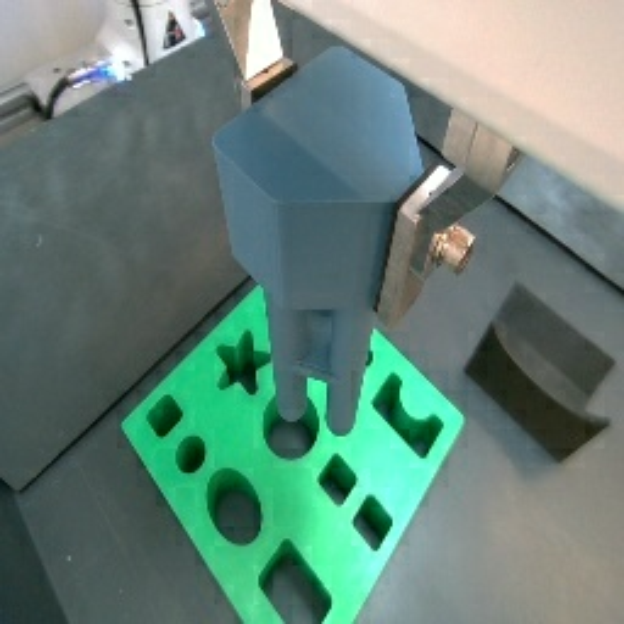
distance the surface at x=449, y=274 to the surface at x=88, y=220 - 43.6 centimeters
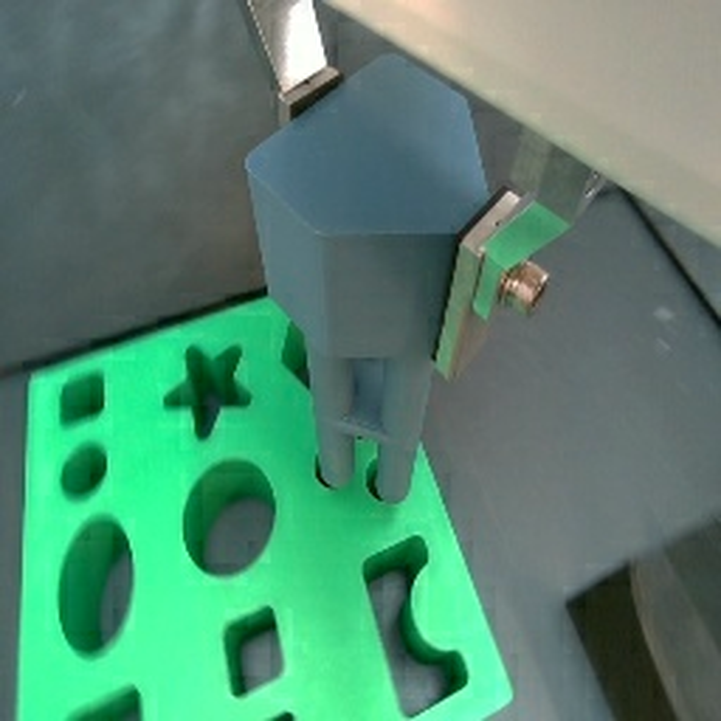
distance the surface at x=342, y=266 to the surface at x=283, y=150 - 3.5 centimeters
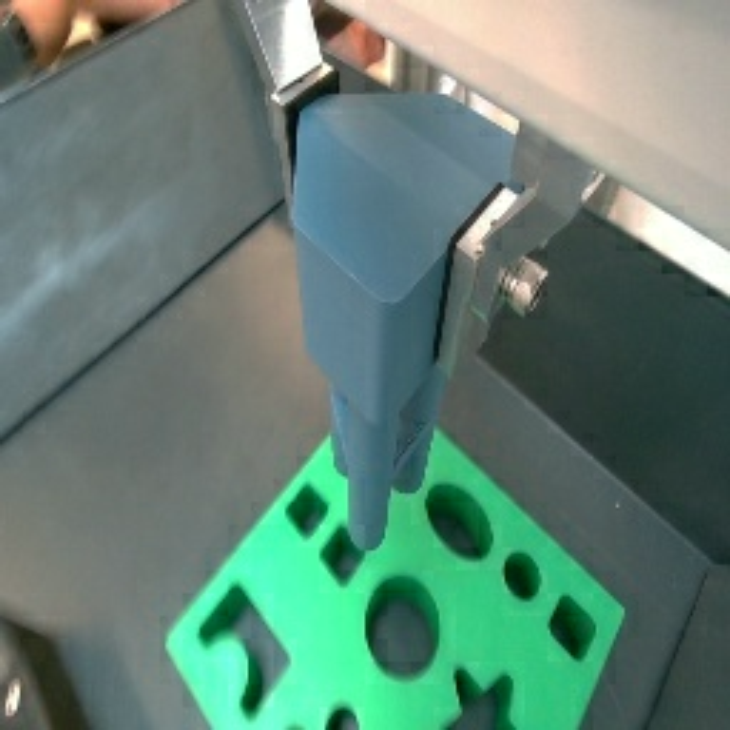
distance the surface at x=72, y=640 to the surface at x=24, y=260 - 28.0 centimeters
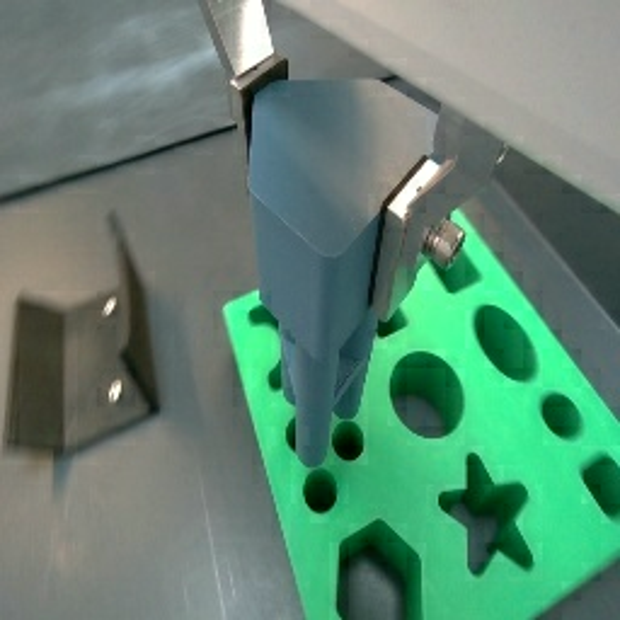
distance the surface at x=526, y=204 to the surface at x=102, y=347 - 46.6 centimeters
